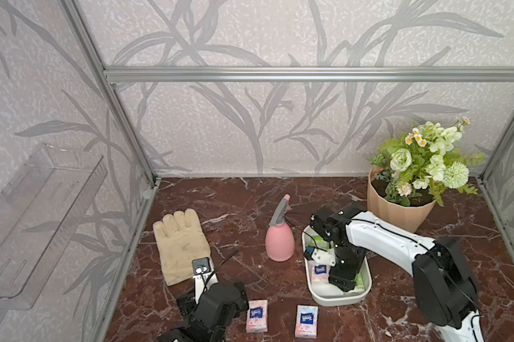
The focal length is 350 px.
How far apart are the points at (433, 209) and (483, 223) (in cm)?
25.8
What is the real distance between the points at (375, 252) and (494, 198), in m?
0.76
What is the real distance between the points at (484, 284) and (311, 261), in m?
0.48
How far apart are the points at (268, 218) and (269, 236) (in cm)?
16.6
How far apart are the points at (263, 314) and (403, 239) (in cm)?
43.6
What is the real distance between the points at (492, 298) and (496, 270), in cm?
9.3
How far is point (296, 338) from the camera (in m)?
0.88
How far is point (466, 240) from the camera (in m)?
1.06
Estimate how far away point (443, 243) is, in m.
0.58
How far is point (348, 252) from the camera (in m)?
0.80
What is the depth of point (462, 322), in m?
0.59
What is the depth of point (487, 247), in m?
1.05
